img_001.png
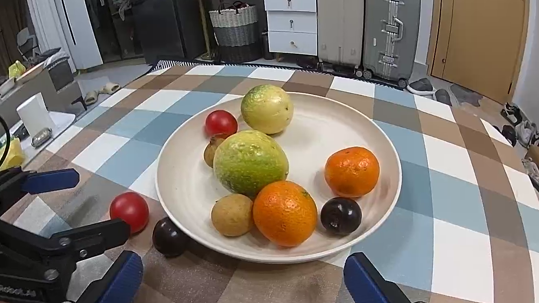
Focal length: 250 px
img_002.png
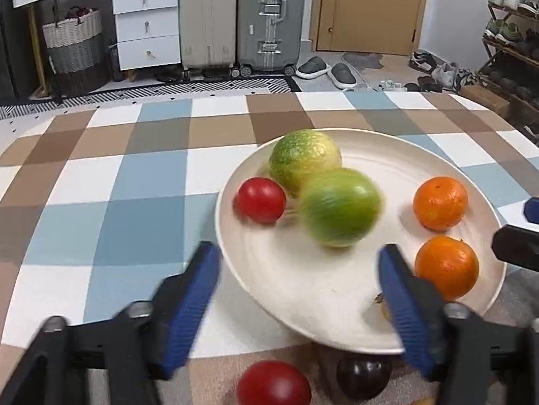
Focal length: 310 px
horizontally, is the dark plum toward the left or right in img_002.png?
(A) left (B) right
(B) right
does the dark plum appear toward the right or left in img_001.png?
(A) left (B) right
(A) left
